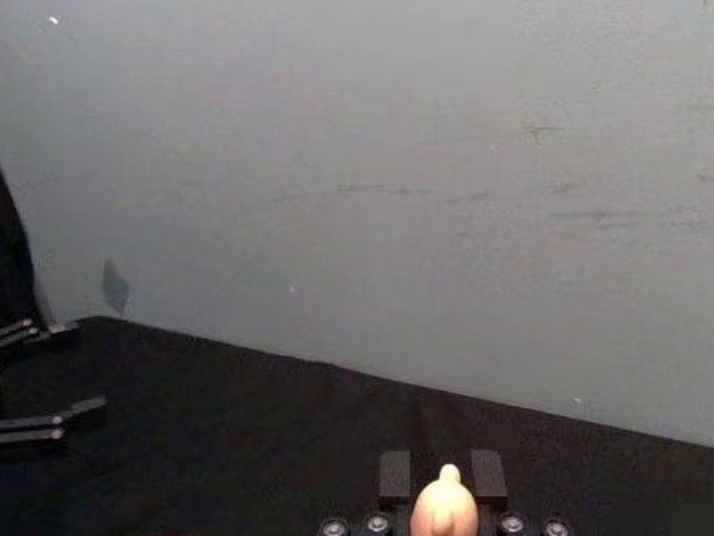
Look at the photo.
Along the viewing direction, how far away is the point at 223,214?
Approximately 65.1 cm.
Tell me how far into the scene the point at 120,110 sits, measured from the camera.
Its depth is about 69.8 cm.
As seen in the photo, which lies farther from the camera: the point at 37,248 or the point at 582,16?
The point at 37,248 is deeper.
